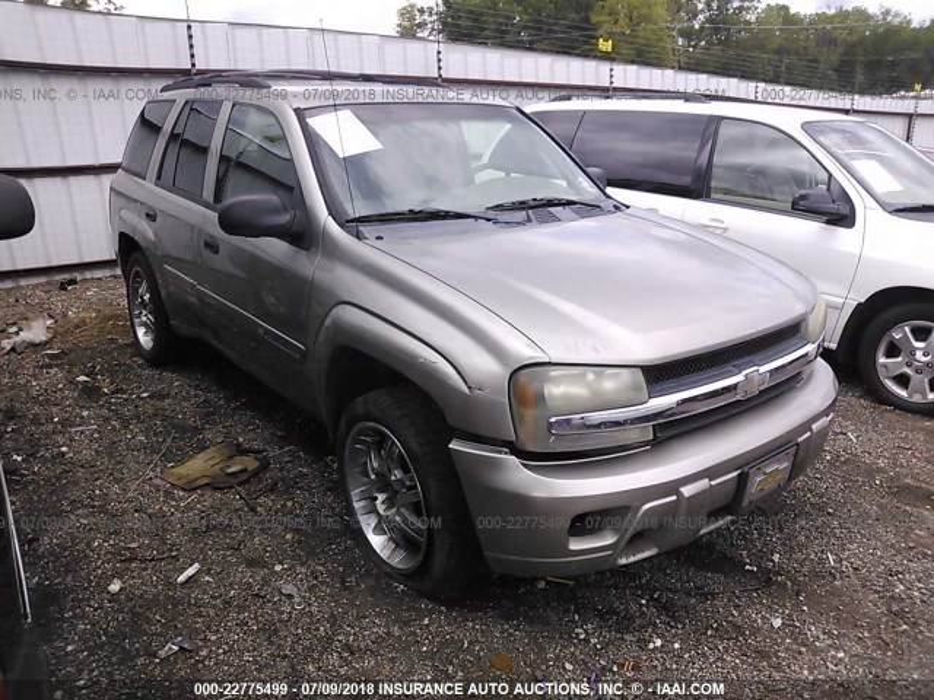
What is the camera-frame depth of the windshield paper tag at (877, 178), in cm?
468.9
